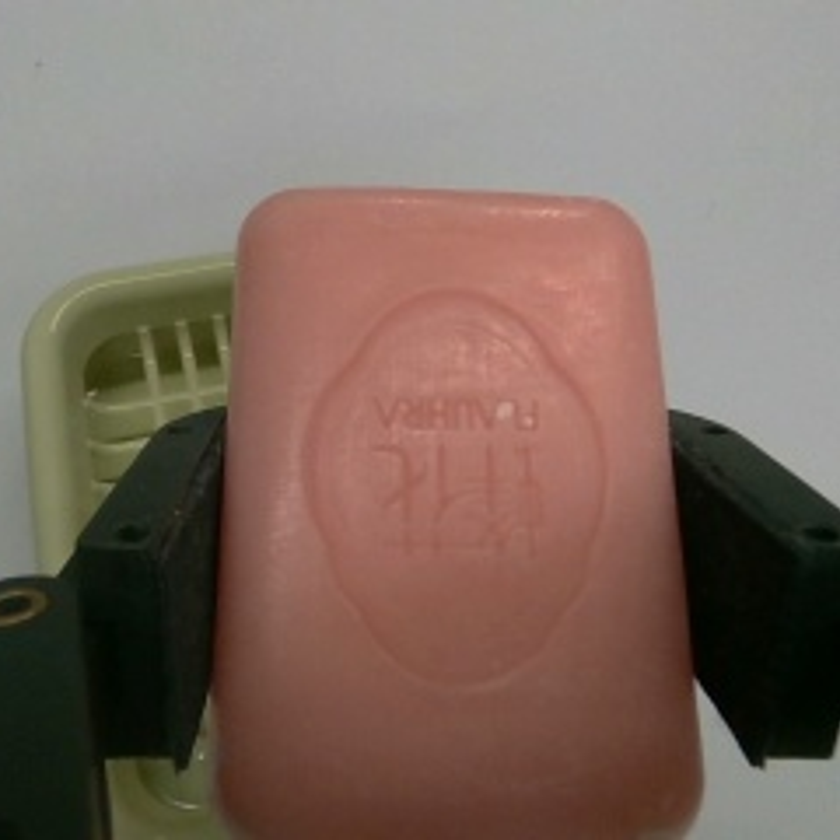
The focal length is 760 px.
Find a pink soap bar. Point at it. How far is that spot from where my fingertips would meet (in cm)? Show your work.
Where the fingertips would meet: at (422, 470), depth ≈ 11.4 cm
Pink soap bar: at (453, 673), depth ≈ 6.9 cm
Forward = object depth - fingertip depth = 6.9 - 11.4 = -4.5 cm
Right of the fingertips ≈ -0.1 cm
Down from the fingertips ≈ 1.6 cm
Total distance = √(forward² + right² + down²) = √((-4.5)² + (-0.1)² + 1.6²) = 4.8 cm
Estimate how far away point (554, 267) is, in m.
0.079
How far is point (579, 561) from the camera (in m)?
0.072
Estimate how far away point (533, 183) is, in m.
0.232
